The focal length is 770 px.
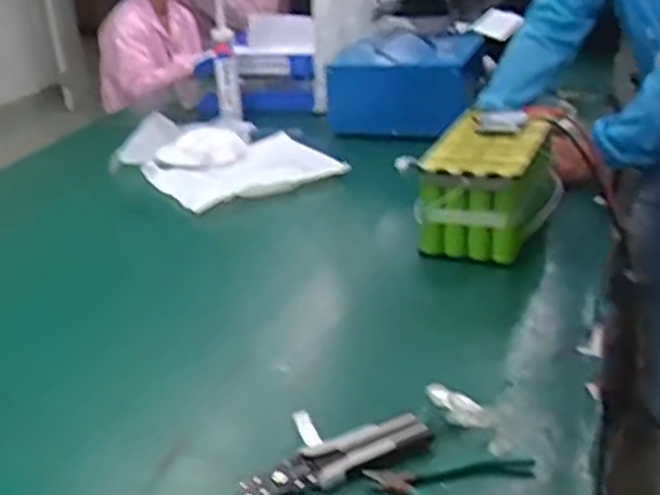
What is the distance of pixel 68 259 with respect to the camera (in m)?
1.031

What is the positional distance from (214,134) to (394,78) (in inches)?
13.69

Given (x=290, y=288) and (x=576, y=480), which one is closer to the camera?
(x=576, y=480)

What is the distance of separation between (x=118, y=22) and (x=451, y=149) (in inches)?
54.36

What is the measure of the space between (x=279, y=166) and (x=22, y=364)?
699mm

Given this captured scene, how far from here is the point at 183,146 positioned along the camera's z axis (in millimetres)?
1409

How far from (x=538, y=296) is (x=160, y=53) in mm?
1506

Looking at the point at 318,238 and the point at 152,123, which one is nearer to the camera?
the point at 318,238

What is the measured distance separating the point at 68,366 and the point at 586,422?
545mm

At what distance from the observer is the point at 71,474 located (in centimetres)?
75.9

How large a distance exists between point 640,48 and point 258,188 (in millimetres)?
666

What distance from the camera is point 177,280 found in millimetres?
954

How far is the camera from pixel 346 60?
5.030 ft

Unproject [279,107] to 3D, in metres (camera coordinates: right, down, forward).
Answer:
(-0.113, -0.303, 1.674)

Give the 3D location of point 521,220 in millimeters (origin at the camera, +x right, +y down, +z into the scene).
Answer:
(253, -34, 1067)

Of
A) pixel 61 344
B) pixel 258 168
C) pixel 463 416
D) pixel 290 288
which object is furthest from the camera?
pixel 258 168

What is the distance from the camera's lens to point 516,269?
1075mm

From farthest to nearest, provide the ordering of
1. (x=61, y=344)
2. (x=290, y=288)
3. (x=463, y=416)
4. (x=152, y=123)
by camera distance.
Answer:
(x=152, y=123), (x=290, y=288), (x=61, y=344), (x=463, y=416)

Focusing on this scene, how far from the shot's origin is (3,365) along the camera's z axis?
840 mm

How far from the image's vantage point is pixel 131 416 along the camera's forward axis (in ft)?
2.610

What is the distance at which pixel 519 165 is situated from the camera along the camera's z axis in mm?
1030

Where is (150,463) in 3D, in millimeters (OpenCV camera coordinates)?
(-184, 222, 760)

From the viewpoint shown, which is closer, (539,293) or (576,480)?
(576,480)
